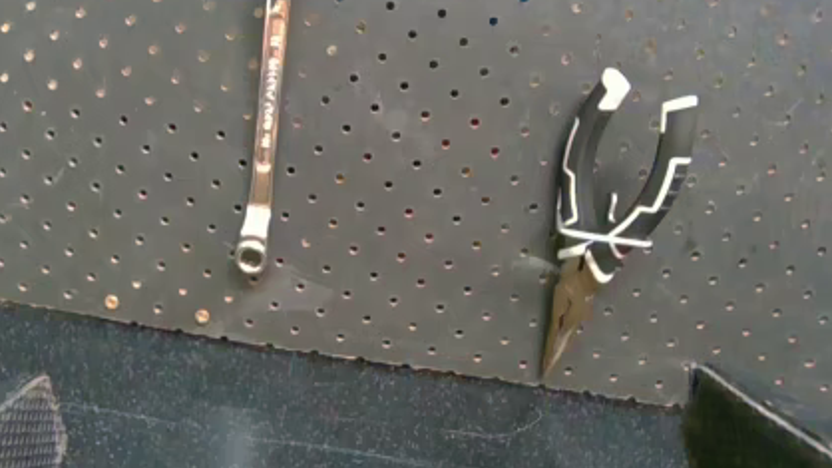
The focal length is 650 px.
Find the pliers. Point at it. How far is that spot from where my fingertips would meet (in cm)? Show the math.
Where the fingertips would meet: pixel (358, 410), depth ≈ 9.6 cm
Pliers: pixel (584, 228), depth ≈ 32.5 cm
Ahead = object depth - fingertip depth = 32.5 - 9.6 = 22.9 cm
Right of the fingertips ≈ 11.4 cm
Down from the fingertips ≈ -0.7 cm
Straight-line distance = √(ahead² + right² + down²) = √(22.9² + 11.4² + (-0.7)²) = 25.6 cm
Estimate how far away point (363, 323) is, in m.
0.360
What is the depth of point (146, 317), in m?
0.365
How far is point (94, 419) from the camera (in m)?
0.306
